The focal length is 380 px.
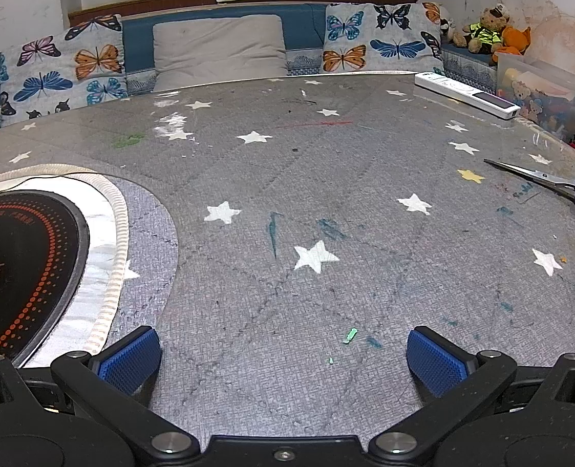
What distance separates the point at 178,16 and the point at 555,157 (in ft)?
5.553

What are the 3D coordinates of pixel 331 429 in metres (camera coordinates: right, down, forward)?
(0.016, 0.071, 0.124)

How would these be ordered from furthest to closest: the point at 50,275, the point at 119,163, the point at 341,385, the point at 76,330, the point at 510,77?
the point at 510,77 → the point at 119,163 → the point at 50,275 → the point at 76,330 → the point at 341,385

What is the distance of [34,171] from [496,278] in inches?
14.80

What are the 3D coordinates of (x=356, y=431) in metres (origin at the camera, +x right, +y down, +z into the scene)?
(0.025, 0.072, 0.123)

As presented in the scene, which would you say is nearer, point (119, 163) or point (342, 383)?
point (342, 383)

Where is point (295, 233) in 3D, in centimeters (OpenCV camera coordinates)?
(0.4, 0.0, 21.8)

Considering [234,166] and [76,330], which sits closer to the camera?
[76,330]

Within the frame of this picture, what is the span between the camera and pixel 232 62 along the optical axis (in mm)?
1523

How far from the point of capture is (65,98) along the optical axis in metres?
1.319

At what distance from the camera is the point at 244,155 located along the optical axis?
30.1 centimetres

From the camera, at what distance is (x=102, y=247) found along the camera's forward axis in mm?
210

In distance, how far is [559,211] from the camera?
0.799 ft

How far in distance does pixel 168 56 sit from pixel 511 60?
1472mm

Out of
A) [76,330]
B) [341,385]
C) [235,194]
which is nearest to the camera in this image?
[341,385]

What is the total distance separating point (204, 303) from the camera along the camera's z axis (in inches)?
6.87

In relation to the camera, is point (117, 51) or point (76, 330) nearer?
point (76, 330)

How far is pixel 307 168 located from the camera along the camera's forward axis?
284mm

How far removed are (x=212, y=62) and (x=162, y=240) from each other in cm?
151.0

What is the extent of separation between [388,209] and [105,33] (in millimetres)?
1630

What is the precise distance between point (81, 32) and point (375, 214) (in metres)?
1.656

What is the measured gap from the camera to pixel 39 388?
0.073 metres

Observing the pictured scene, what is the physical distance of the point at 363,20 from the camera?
5.392 feet
